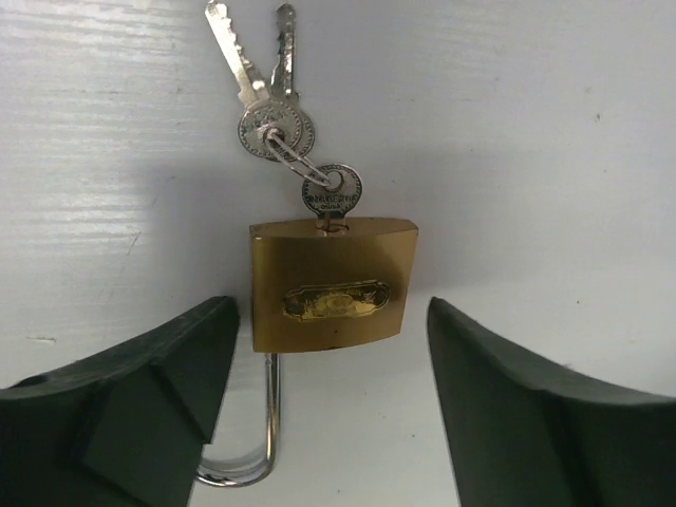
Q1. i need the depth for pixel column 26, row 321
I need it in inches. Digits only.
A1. 5.4

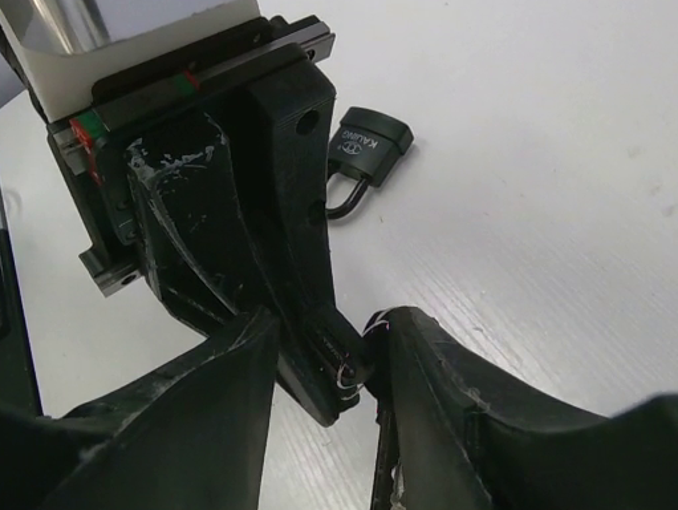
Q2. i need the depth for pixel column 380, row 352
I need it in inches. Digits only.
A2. 5.9

